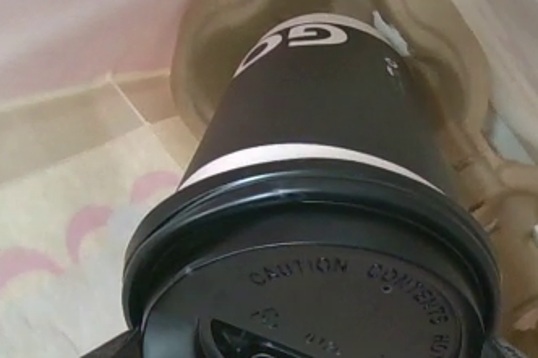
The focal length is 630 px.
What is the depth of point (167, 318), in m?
0.126
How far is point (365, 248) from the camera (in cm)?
11.6
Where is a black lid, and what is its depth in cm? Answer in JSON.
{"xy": [311, 302], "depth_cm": 12.5}
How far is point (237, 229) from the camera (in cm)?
11.9
